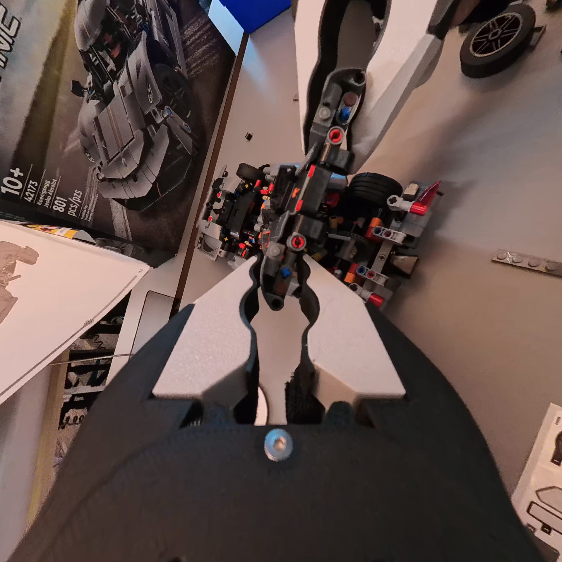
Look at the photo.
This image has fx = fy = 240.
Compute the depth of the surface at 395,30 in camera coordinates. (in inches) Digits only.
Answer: 3.9
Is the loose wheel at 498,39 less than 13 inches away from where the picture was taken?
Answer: yes
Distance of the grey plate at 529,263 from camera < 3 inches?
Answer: no
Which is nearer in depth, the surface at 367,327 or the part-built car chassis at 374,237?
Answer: surface at 367,327
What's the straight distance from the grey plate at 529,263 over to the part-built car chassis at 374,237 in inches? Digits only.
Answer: 3.8
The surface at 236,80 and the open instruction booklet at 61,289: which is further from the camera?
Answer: surface at 236,80
